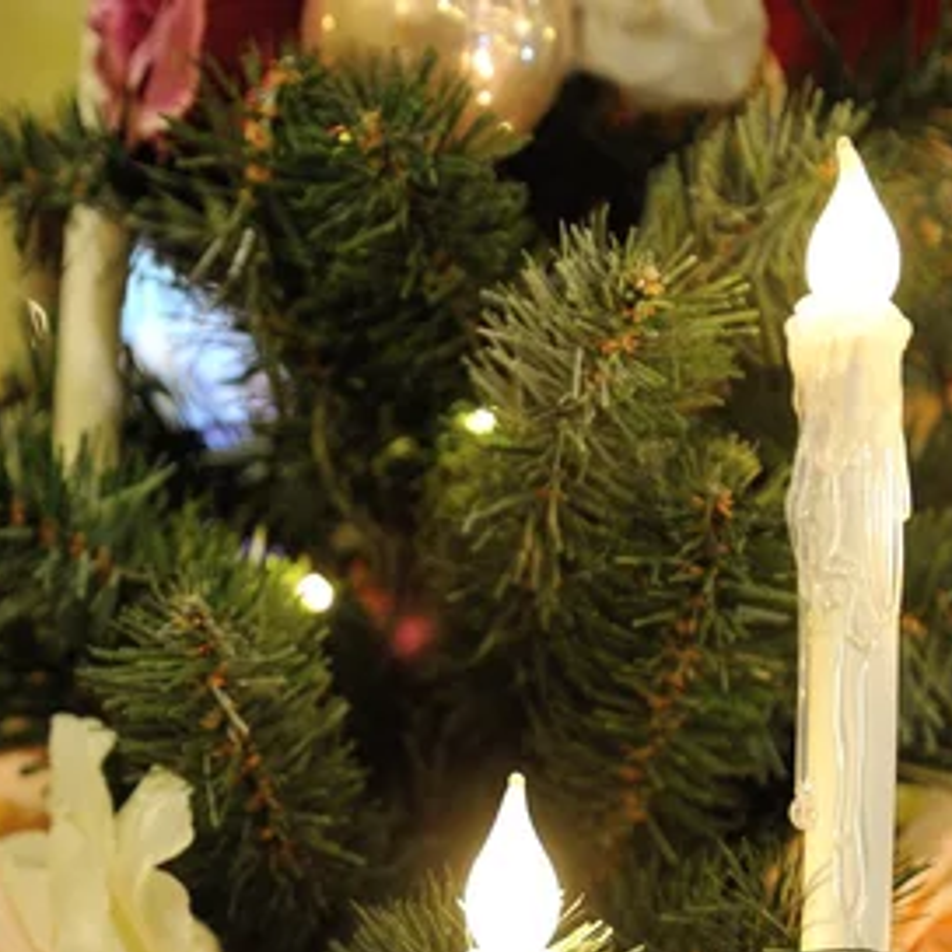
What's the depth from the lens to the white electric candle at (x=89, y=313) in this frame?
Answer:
72.1 cm
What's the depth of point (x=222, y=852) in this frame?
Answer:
66.5 cm
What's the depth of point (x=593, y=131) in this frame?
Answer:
71.9 cm
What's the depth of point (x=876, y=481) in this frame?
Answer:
54.5 cm
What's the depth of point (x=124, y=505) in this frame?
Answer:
68.1 cm
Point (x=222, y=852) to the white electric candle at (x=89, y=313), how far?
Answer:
14.2 cm
